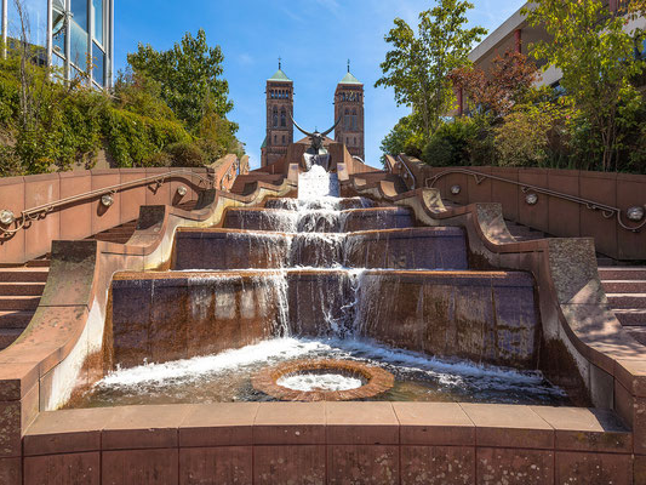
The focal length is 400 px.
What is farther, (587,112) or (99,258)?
(587,112)

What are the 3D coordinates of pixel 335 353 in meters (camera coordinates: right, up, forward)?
(0.20, -1.81, 6.56)

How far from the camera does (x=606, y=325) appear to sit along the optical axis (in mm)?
4903

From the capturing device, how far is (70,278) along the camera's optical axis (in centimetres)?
553

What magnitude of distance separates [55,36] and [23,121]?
834 inches

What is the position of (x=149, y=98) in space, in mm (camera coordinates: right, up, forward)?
(-8950, 7408, 20757)

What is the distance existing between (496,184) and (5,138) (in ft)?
49.6

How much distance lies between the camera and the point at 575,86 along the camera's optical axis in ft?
38.6

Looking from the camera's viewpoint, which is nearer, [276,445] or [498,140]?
[276,445]

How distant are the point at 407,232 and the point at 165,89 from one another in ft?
93.5

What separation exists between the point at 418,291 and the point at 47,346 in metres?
5.15

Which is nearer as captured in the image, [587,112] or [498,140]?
[587,112]

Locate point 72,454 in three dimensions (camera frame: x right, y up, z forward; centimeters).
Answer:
(-201, -169, 321)

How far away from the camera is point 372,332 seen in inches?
285

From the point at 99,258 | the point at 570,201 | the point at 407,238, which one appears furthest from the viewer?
the point at 570,201

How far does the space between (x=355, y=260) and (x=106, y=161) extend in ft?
37.7

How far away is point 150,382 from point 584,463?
4784 mm

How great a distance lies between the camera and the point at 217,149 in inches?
800

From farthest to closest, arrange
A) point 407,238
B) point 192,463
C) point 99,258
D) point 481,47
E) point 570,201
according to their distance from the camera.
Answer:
point 481,47 > point 570,201 > point 407,238 > point 99,258 > point 192,463

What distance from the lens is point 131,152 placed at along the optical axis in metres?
16.3

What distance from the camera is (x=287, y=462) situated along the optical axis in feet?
10.7

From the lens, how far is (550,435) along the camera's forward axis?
3.24 m

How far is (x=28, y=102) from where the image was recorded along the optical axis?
1273 centimetres
